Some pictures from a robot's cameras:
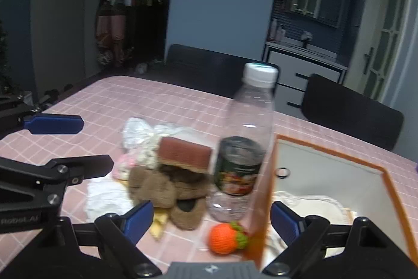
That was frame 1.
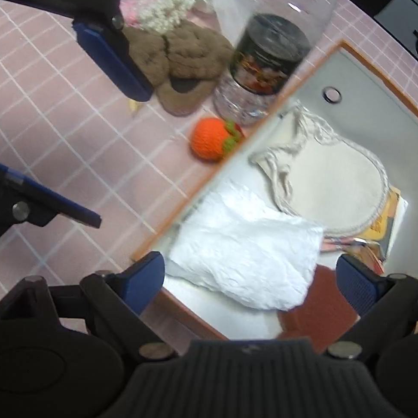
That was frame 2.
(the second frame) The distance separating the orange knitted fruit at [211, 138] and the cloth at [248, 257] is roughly 11.2 centimetres.
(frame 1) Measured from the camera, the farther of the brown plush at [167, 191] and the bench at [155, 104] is the bench.
